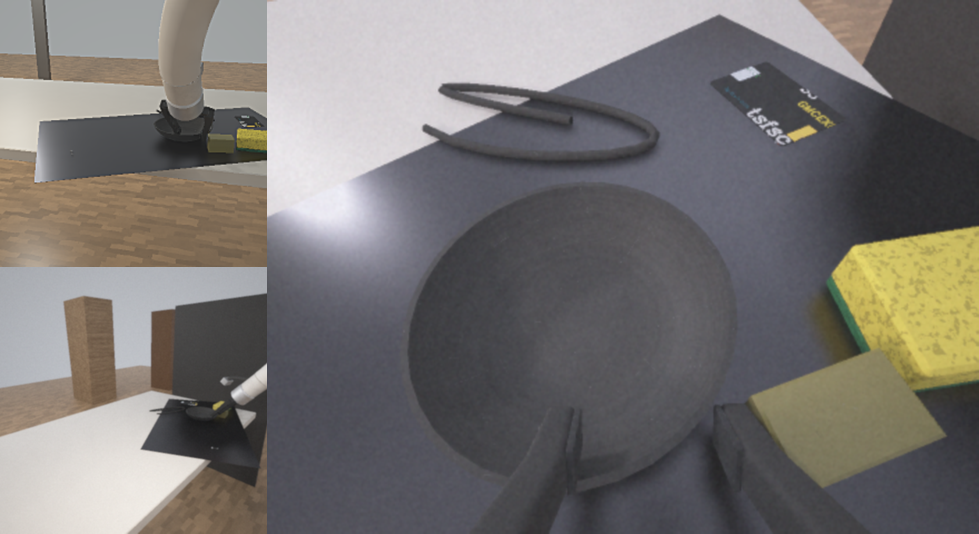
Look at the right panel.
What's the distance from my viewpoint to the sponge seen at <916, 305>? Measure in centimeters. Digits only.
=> 14.3
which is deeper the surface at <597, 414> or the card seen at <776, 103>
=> card seen at <776, 103>
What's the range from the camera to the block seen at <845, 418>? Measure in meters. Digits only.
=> 0.123
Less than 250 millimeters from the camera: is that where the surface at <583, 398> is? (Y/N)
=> Y
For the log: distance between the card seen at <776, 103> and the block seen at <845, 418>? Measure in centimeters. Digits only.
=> 22.1
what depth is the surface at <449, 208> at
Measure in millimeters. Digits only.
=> 233
